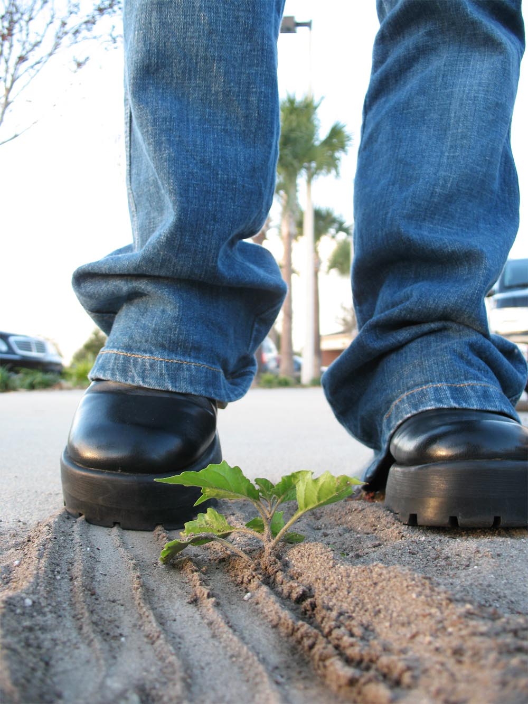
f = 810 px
Work out how long the green seedling plant is. Answer: 12.8 cm
how far away is the black leather shoe near (137, 456) from the camera in this shot Answer: 59.5 cm
is the black leather shoe near (137, 456) over 6 cm wide Answer: yes
